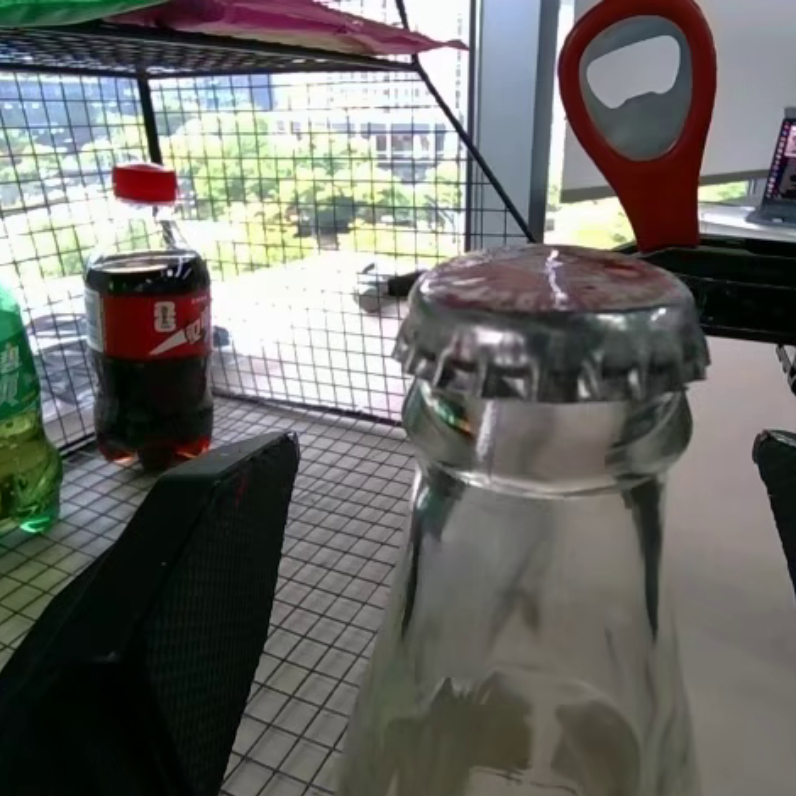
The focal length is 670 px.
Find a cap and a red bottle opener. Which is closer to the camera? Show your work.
Cap: pixel (136, 182), depth ≈ 31.9 cm
Red bottle opener: pixel (647, 144), depth ≈ 17.1 cm
Depths: 17.1 < 31.9
Closer: red bottle opener
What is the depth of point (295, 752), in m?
0.206
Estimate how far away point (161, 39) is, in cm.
20.5
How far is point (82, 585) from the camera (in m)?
0.061
